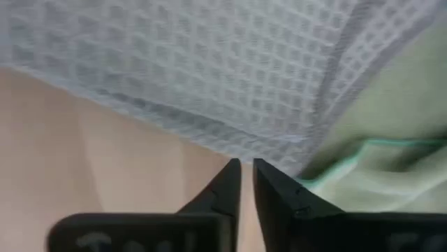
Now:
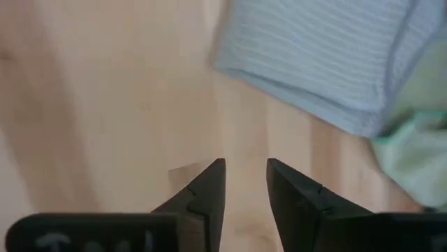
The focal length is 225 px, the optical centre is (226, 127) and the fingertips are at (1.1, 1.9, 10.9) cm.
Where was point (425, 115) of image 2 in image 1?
[375, 145]
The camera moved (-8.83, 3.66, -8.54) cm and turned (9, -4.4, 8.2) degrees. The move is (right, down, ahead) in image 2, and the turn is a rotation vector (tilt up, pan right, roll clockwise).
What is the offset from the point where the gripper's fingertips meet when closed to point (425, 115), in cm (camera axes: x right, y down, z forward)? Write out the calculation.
Same point in image 1: (375, 145)
Lens distortion: small
Without the rotation = (375, 145) rotated by (-9, 4.4, -8.2) degrees = (408, 159)
Parallax in y = 159 - 115 = 44 px
Pixels from centre = 159 - 127 = 32 px
Depth = (focal length * move down - pixels from centre * move ahead) / parallax = (225 * 3.66 - 32 * (-8.54)) / 44 = (823.5 - (-273.28)) / 44 = 1096.78 / 44 = 24.9 cm
Right of the camera: about 22.4 cm
Down from the camera: about -1.4 cm
Offset = (right, down, depth) - fingertips = (22.4, -1.4, 24.9) - (1.1, 1.9, 10.9) = (21.3, -3.3, 14.0) cm
If I closed now, would that point be between the fingertips? no
